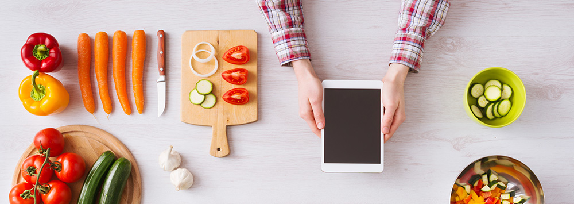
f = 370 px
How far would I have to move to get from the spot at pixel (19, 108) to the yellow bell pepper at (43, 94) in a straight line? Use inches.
4.2 in.
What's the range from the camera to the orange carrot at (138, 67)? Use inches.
33.0 in.
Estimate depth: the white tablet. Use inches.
30.8 in.
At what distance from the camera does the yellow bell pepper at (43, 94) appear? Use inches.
32.2 in.
